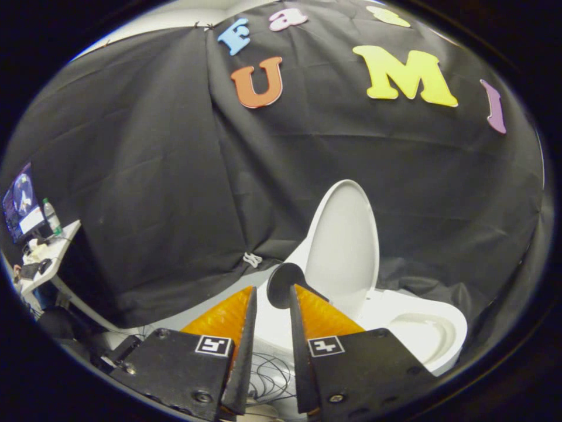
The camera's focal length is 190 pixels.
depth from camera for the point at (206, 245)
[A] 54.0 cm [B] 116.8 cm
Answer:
[B]
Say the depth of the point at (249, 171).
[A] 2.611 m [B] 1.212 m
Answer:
[B]
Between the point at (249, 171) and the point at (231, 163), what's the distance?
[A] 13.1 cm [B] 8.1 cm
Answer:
[A]
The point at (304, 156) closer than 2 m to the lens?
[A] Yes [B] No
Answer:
[A]
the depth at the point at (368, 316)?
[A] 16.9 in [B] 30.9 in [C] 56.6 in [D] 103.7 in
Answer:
[A]
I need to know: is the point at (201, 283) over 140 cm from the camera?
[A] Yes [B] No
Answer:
[B]
